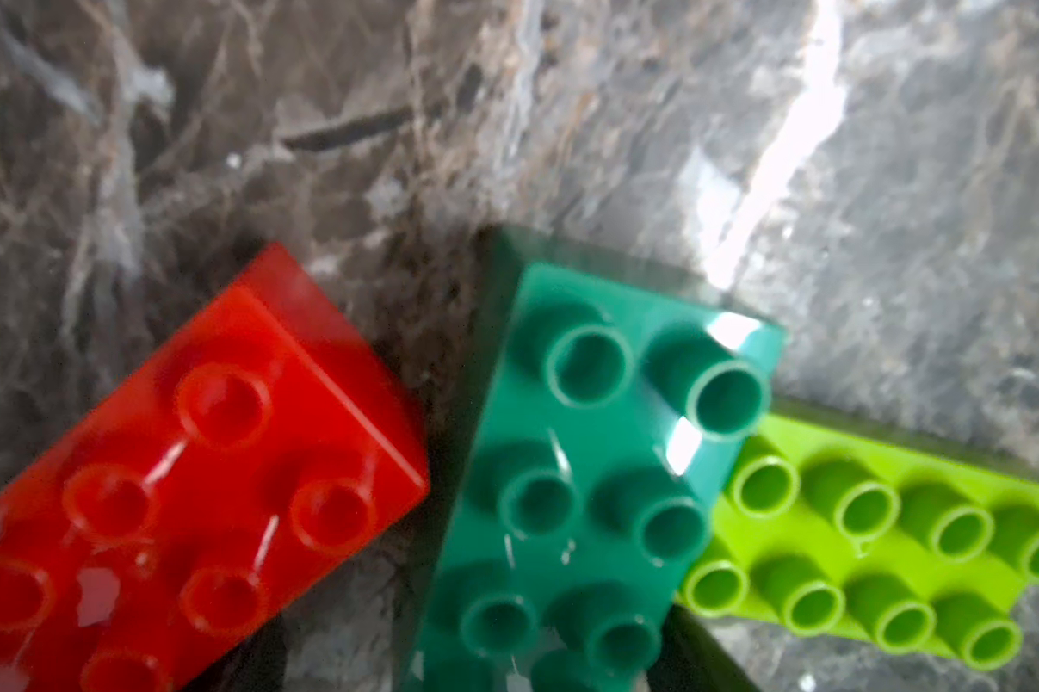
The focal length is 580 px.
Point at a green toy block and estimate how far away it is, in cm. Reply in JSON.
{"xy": [879, 539], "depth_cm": 8.7}
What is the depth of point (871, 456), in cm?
8.2
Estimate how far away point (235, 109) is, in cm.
7.2
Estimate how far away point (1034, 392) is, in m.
0.09
